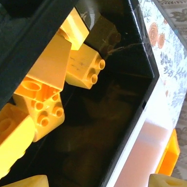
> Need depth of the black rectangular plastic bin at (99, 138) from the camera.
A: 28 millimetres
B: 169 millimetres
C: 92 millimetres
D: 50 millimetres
B
